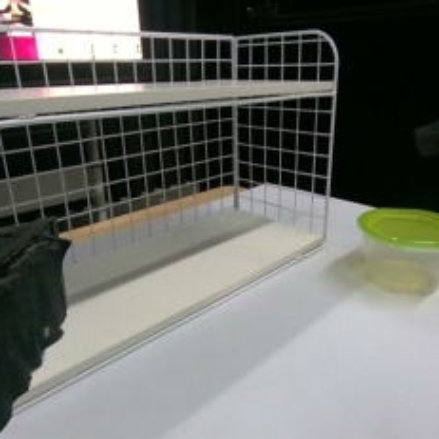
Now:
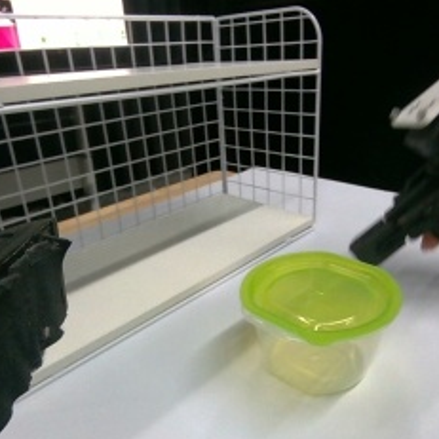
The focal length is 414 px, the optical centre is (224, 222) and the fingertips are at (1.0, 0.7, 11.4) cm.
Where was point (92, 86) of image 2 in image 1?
[114, 100]
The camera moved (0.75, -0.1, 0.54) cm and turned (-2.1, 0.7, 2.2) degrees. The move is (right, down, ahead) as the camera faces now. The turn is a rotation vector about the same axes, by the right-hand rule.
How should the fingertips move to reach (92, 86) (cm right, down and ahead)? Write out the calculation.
In image 1: (114, 100)
Lens distortion: small, but the point shifts too little to triangulate reliably
Depth ≈ 26.6 cm
Right of the camera = (x − centre x) × depth / focal length = (92 − 224) × 26.6 / 414 = -8.5 cm
Down from the camera = (y − centre y) × depth / focal length = (86 − 222) × 26.6 / 414 = -8.7 cm
Offset = (right, down, depth) − fingertips = (-8.5, -8.7, 26.6) − (1.0, 0.7, 11.4) = (-9.5, -9.4, 15.2) cm
Would closing now pinch that exact spot? no
